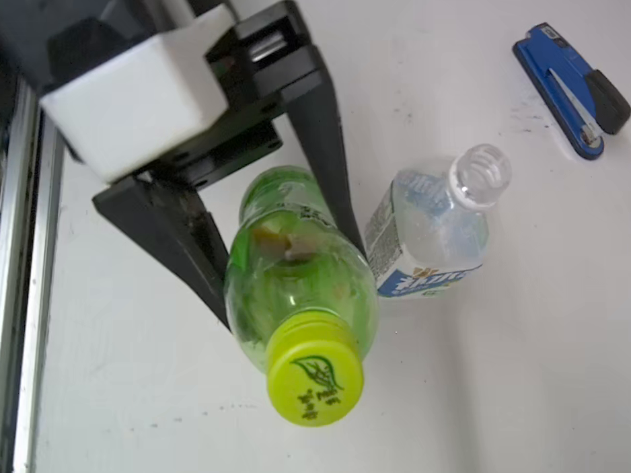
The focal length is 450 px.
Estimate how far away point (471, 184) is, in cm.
23.4
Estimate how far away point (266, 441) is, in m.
0.35
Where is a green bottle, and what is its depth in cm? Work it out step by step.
Position in the image: (300, 280)
Edge pixels: (234, 333), (365, 260)
Apparent size = √((365 - 234)² + (333 - 260)²) = 150 px
True size ≈ 5.7 cm
Depth = focal length × true size / apparent size = 450 × 5.7 / 150 = 17.1 cm
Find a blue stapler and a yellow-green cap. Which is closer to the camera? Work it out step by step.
Blue stapler: at (582, 98), depth ≈ 49.8 cm
Yellow-green cap: at (313, 358), depth ≈ 13.5 cm
Depths: 13.5 < 49.8
Closer to the camera: yellow-green cap
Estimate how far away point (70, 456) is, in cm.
31.2
